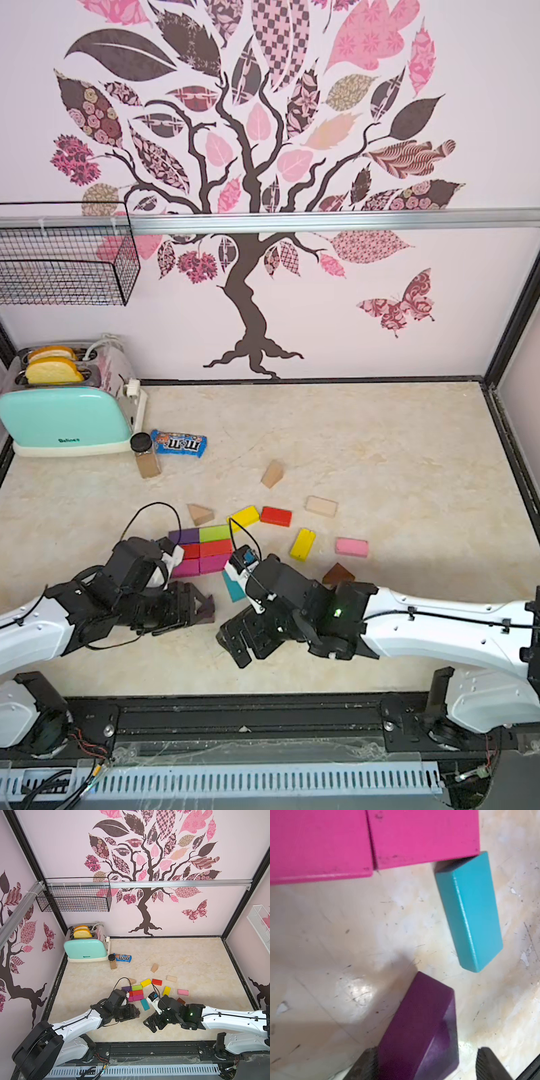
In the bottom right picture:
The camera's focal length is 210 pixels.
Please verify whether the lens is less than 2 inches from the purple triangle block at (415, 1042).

No

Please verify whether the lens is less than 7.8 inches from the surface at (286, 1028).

Yes

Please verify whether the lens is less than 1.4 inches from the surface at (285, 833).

No

